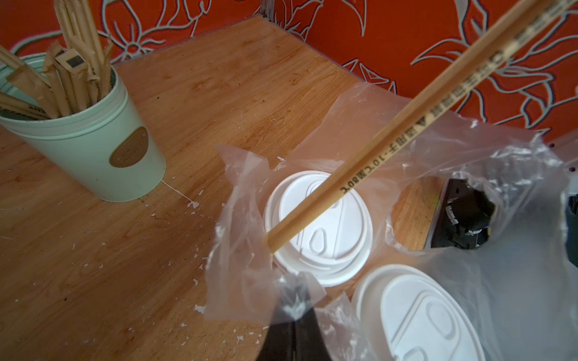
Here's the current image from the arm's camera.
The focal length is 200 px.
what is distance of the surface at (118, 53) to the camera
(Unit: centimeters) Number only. 43.4
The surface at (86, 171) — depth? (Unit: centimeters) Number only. 23.8
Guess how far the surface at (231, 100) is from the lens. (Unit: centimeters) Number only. 45.3
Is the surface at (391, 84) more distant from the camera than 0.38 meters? Yep.
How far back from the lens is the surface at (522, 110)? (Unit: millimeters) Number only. 499
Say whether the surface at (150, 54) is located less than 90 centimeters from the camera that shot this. Yep.
